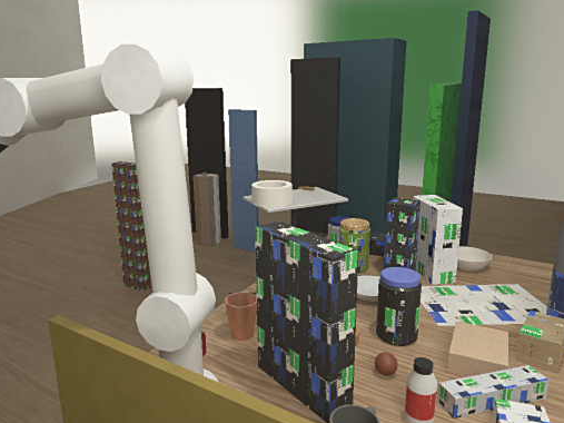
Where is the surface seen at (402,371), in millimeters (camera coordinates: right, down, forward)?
(232, 310, 926)

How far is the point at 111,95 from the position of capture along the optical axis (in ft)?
2.115

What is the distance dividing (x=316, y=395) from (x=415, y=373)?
16.6 centimetres

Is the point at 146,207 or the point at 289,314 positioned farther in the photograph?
the point at 289,314

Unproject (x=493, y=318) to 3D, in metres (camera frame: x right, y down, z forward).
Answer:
(0.494, 0.251, 1.127)

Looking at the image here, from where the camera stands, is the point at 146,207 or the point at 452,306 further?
the point at 452,306

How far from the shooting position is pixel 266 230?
0.828 meters

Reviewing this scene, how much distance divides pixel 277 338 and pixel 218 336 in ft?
0.755

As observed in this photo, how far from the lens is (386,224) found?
130.0 cm

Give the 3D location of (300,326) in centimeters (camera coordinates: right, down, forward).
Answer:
(3.1, 19.4, 79.4)

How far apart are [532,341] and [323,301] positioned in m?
0.480

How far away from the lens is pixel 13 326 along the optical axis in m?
2.416

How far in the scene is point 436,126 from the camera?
2471 mm

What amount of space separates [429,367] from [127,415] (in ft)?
1.573

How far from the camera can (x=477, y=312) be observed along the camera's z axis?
1158 millimetres

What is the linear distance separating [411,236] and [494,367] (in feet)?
1.469

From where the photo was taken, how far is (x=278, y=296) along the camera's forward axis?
83.2cm

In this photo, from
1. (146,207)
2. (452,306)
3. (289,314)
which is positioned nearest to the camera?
(146,207)

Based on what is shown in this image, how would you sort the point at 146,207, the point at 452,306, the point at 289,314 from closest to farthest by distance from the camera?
the point at 146,207 < the point at 289,314 < the point at 452,306

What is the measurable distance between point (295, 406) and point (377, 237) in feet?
2.645

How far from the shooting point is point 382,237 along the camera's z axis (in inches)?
60.27

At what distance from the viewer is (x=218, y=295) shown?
2784mm
